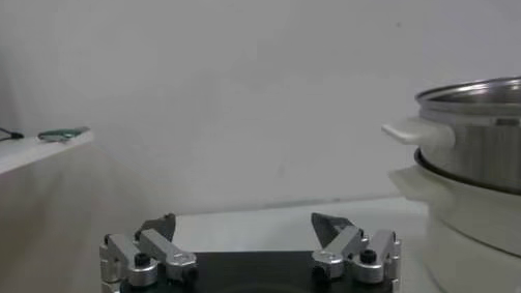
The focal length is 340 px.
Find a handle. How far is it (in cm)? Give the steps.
Pixel: (415, 130)
Edge pixels: (382, 126), (454, 137)
Apparent span = sqrt((454 - 382)**2 + (137 - 126)**2) = 73 px
Actual span ~ 7.1 cm
Depth = focal length * actual span / apparent span = 340 * 7.1 / 73 = 33.1 cm
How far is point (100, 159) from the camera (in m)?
0.730
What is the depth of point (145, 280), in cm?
14.9
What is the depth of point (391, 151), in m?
0.653
